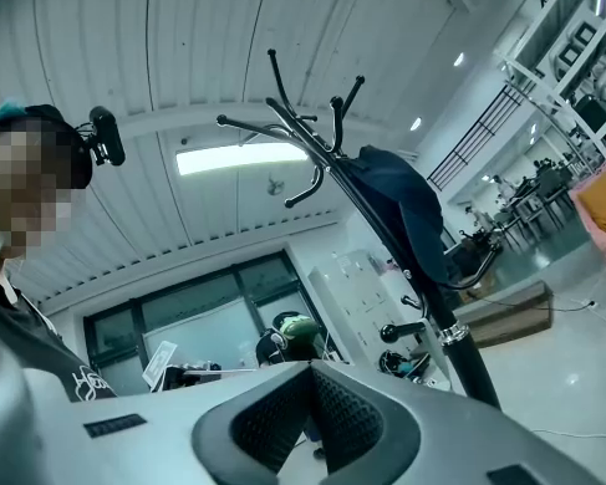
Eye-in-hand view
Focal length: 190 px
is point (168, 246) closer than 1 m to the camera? No.
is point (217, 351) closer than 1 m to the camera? No.
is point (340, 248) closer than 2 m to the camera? No.
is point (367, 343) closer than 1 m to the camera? No.
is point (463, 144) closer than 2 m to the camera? No.
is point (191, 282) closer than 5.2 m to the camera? Yes.
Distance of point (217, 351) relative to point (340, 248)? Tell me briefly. Estimated: 2.57 m.
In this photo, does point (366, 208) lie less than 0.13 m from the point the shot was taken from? No.
